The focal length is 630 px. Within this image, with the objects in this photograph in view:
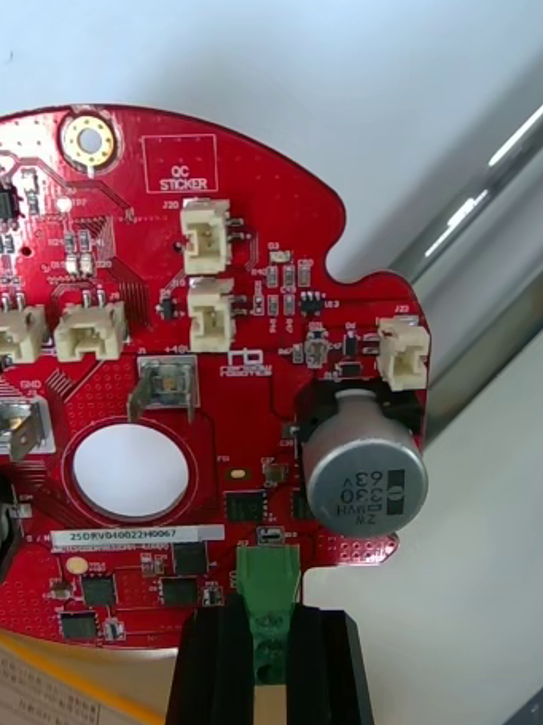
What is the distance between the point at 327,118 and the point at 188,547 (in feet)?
0.314

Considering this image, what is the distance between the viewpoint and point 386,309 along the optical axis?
9.4 cm

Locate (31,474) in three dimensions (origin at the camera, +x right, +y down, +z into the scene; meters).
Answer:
(-0.039, 0.018, 0.102)

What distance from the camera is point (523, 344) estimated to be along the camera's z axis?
0.435ft

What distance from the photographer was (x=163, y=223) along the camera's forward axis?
86 millimetres

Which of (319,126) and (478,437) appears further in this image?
(478,437)

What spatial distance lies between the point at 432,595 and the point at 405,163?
0.133 metres

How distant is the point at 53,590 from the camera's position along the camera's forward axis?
113 mm

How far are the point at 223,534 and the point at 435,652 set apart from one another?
134 millimetres

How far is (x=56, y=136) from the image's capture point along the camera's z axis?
0.080m

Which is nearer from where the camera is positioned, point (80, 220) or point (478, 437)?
point (80, 220)

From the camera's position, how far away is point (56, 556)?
110mm

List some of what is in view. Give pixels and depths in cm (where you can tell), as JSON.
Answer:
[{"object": "green connector", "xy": [269, 590]}, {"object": "board", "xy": [150, 368], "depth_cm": 9.5}]

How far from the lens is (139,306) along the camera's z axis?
91 millimetres

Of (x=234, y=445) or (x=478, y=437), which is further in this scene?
(x=478, y=437)

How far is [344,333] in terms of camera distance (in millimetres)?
95

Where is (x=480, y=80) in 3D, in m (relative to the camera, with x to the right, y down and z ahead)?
(0.048, -0.065, 0.141)

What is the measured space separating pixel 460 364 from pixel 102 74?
97mm
